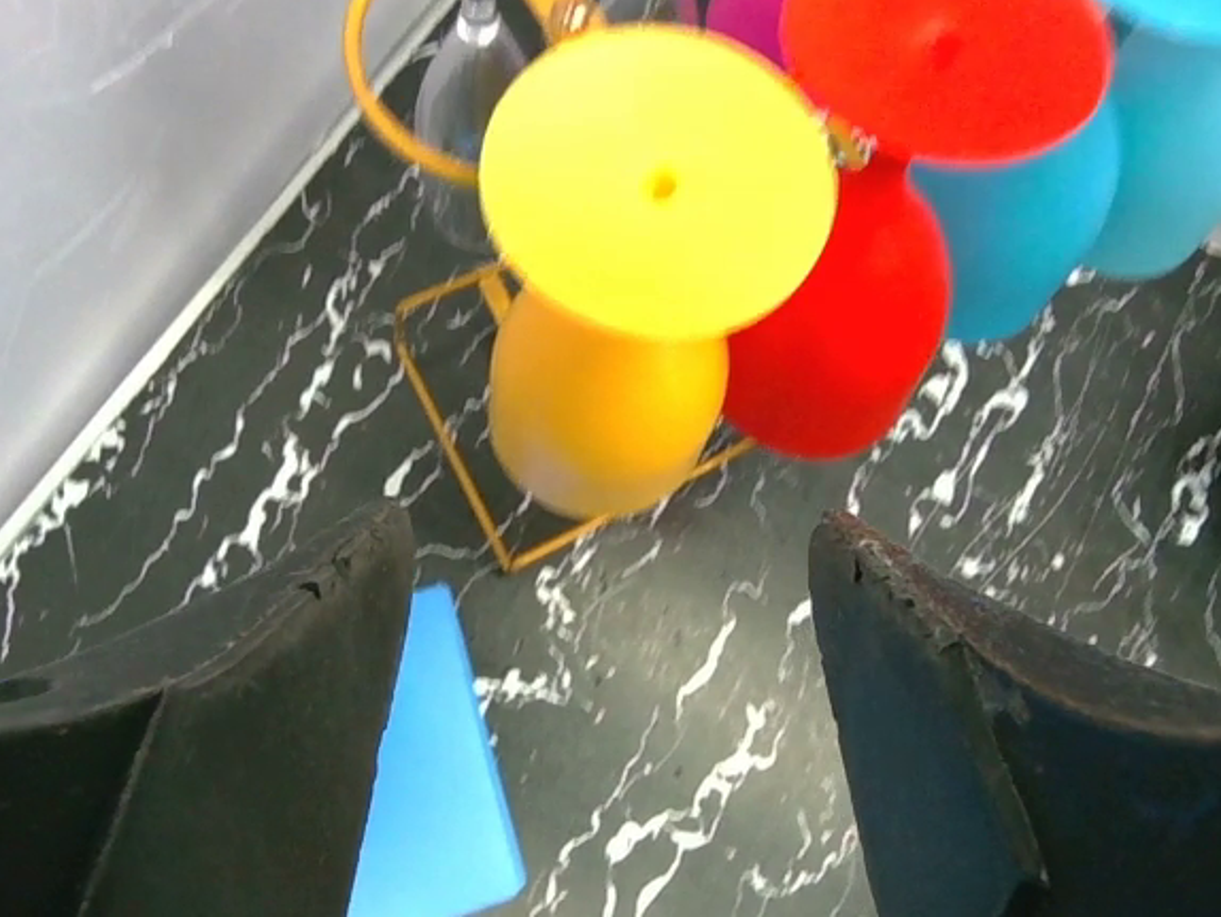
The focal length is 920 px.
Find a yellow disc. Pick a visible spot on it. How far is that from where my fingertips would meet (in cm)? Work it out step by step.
Where the fingertips would meet: pixel (607, 525), depth: about 14.9 cm
Yellow disc: pixel (660, 181), depth: about 19.6 cm
Ahead = object depth - fingertip depth = 19.6 - 14.9 = 4.7 cm
Right of the fingertips: about 1.1 cm
Down from the fingertips: about -6.7 cm
Straight-line distance = sqrt(ahead^2 + right^2 + down^2) = sqrt(4.7^2 + 1.1^2 + (-6.7)^2) = 8.3 cm
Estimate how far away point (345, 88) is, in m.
0.57
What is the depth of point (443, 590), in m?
0.50
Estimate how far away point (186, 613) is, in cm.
9.7
